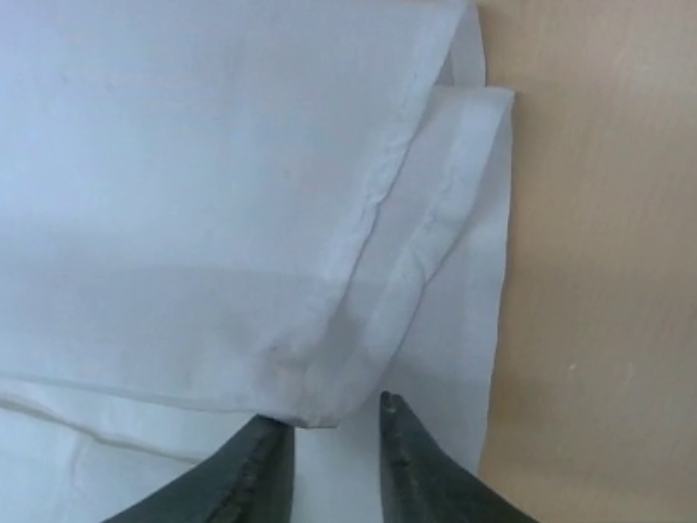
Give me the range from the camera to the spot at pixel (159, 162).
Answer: 0.149 m from the camera.
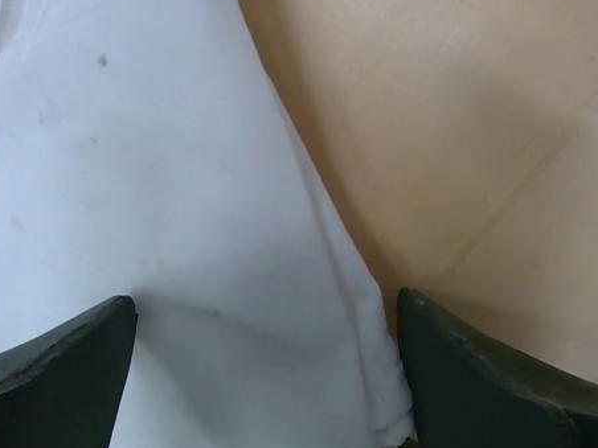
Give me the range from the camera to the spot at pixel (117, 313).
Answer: 0.129 m from the camera.
